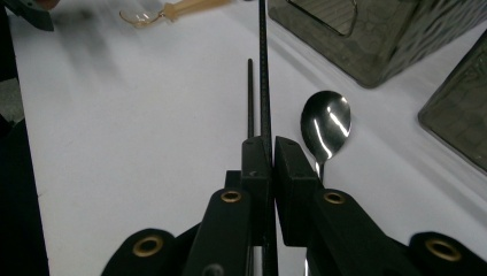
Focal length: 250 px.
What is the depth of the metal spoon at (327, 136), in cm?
17.2
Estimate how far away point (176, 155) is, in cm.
19.1
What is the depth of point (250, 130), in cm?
19.6
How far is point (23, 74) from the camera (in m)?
0.269
